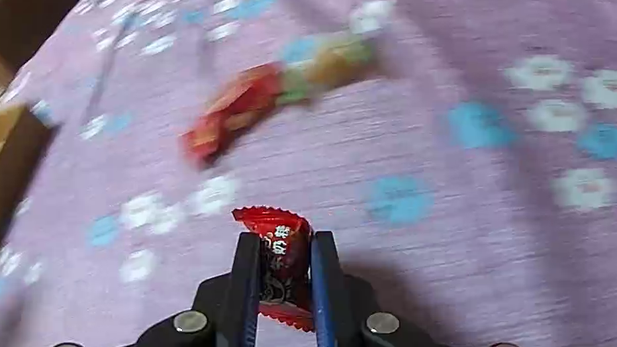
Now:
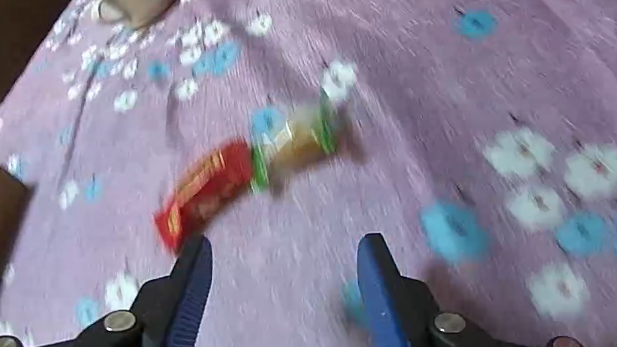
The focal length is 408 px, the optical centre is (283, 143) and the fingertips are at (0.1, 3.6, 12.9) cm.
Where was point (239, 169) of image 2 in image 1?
[271, 85]
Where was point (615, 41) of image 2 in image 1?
out of view
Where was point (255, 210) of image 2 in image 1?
[285, 124]
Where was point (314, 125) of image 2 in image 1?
[345, 53]
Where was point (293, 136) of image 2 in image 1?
[325, 61]
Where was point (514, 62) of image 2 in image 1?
[532, 4]
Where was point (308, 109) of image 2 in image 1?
[339, 40]
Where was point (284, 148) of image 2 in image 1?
[316, 71]
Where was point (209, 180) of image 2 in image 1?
[238, 98]
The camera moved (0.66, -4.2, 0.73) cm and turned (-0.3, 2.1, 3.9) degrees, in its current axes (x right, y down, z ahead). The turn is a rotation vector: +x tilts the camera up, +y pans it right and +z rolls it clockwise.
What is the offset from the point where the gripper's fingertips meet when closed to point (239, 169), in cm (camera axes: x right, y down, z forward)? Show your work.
In image 1: (271, 85)
Lens distortion: small
Without the rotation = (271, 85) rotated by (0.3, -2.1, -3.9) degrees = (252, 84)
Shift in y = 84 - 169 = -85 px
Pixels from centre = 84 - 143 = -59 px
Depth = (focal length * move down - pixels from centre * move ahead) / shift = (408 * (-4.2) - (-59) * 0.73) / (-85) = (-1713.6 - (-43.07)) / (-85) = -1670.53 / (-85) = 19.7 cm
Right of the camera = (x - centre x) * depth / focal length = (239 - 283) * 19.7 / 408 = -2.1 cm
Down from the camera = (y - centre y) * depth / focal length = (169 - 143) * 19.7 / 408 = 1.3 cm
From the fingertips = (right, down, depth) - fingertips = (-2.1, 1.3, 19.7) - (0.1, 3.6, 12.9) = (-2.2, -2.3, 6.8) cm
Between the fingers? no
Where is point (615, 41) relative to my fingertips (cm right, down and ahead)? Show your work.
In image 1: out of view, so can't triangulate
Depth: about 14.1 cm
Right of the camera: about 15.8 cm
Down from the camera: about -4.8 cm
From the fingertips = (right, down, depth) - fingertips = (15.8, -4.8, 14.1) - (0.1, 3.6, 12.9) = (15.7, -8.4, 1.2) cm
Between the fingers? no
